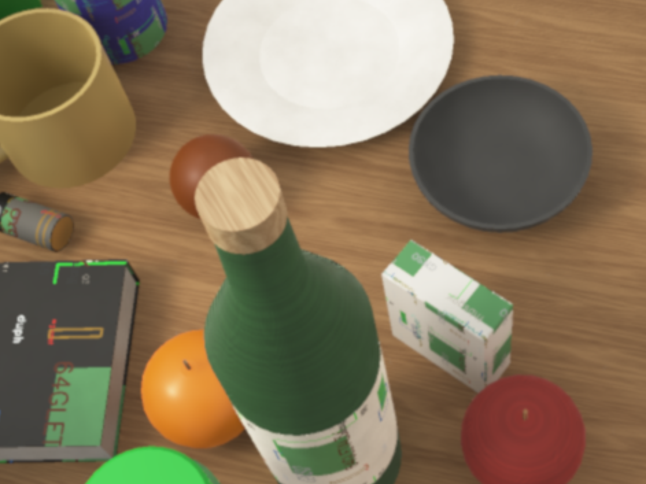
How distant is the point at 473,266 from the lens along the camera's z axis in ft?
2.293

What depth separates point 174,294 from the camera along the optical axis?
0.718 metres

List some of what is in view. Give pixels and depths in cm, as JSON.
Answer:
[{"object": "battery", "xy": [29, 221], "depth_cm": 72.8}, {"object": "plate", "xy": [328, 47], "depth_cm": 79.4}, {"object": "bowl", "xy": [499, 152], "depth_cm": 73.3}]

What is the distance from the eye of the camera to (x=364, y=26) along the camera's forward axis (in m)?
0.799

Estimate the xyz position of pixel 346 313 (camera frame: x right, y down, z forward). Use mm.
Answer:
(10, 30, 465)

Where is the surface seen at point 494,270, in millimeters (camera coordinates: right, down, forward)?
(110, 18, 696)

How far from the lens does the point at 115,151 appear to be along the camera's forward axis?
76.3 centimetres

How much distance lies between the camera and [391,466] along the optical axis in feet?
2.012

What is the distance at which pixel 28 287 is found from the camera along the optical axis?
0.698 meters

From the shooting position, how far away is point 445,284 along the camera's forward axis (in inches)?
23.64

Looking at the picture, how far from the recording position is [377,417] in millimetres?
539
